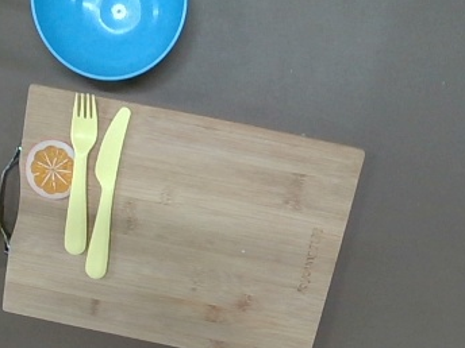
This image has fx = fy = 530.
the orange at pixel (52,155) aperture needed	46 mm
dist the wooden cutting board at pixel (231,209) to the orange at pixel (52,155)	184 mm
